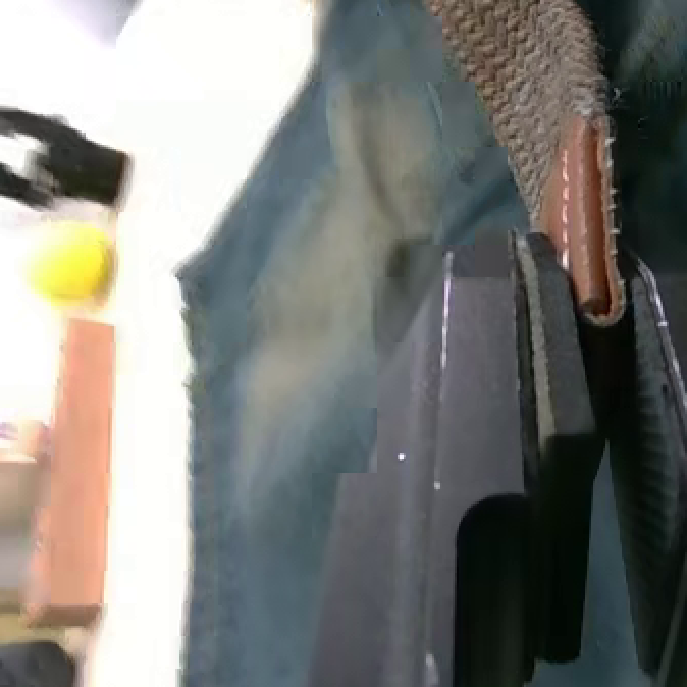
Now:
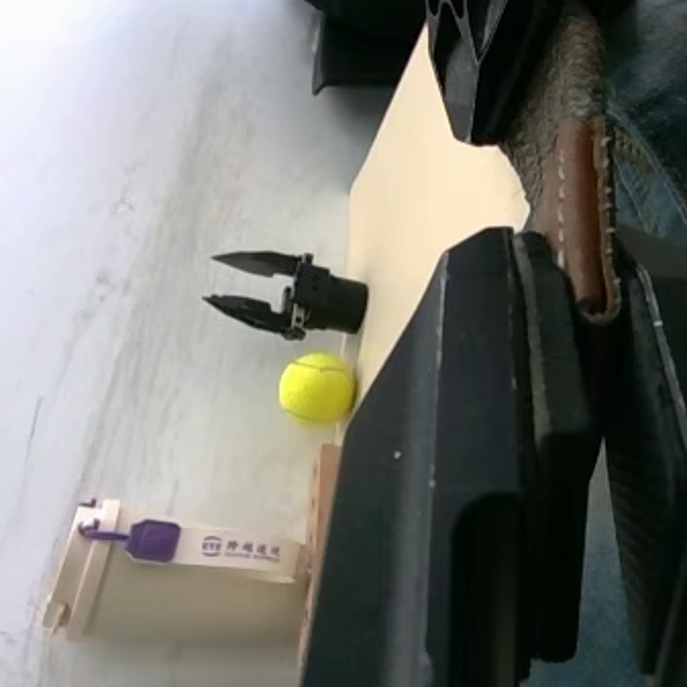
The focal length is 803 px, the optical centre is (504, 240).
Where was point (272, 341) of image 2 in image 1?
[9, 207]
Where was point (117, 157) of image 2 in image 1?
out of view
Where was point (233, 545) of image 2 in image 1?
out of view
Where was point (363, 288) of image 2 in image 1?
[122, 156]
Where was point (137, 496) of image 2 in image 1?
out of view
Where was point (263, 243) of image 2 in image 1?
out of view
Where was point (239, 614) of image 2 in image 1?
out of view
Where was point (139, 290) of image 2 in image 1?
out of view
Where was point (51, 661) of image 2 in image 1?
out of view
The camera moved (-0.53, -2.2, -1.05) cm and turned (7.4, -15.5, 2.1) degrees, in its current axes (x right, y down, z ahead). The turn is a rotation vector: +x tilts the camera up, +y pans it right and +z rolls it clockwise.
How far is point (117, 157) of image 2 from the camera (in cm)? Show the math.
Match in image 1: out of view, so can't triangulate
Depth by eye ~ 83.2 cm
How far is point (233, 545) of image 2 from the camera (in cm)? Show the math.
Match in image 1: out of view, so can't triangulate
Depth by eye ~ 54.0 cm
